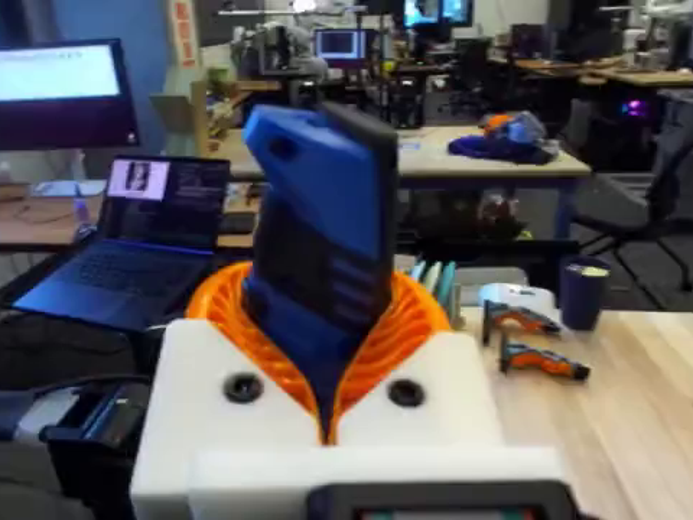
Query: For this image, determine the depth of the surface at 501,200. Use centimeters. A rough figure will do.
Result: Approximately 302 centimeters.
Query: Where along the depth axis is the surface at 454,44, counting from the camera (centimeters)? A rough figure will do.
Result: Approximately 575 centimeters.
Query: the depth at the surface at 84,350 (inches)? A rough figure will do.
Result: Approximately 94 inches.
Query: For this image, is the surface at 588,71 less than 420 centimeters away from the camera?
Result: No.
